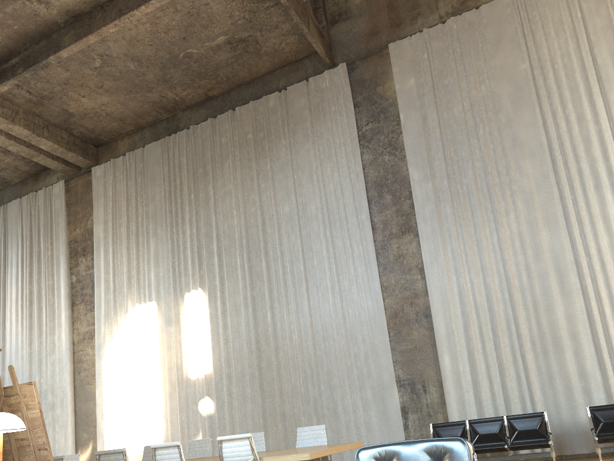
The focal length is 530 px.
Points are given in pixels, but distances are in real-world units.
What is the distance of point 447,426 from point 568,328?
263 cm

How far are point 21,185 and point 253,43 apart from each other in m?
9.10

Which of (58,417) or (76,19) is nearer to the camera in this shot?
(76,19)

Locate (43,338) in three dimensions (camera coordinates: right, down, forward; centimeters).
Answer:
(-723, 295, 1427)

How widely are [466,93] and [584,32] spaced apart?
2.20 m

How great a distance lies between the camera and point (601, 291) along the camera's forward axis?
342 inches

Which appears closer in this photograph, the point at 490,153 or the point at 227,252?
the point at 490,153

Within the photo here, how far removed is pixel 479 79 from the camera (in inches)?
424

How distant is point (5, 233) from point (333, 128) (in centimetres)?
1085

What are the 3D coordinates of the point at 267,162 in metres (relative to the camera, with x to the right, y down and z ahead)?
(-0.90, -1.53, 12.49)

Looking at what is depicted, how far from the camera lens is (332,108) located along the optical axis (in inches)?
476

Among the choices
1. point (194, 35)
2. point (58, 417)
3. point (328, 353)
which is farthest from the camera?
point (58, 417)

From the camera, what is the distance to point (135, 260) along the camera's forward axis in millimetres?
13430

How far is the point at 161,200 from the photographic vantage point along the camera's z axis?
13.7 meters

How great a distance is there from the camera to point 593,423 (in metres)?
7.52

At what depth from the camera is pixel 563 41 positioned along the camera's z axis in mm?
10230

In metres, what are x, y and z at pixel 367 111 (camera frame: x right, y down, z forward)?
(1.31, -2.52, 11.87)

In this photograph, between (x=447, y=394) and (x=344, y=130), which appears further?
(x=344, y=130)

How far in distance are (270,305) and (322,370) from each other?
188 cm

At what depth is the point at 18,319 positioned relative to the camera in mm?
14922

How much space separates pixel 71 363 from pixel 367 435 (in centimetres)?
842

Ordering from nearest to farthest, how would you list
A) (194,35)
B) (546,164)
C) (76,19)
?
(546,164), (76,19), (194,35)

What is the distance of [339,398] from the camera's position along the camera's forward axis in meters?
10.1
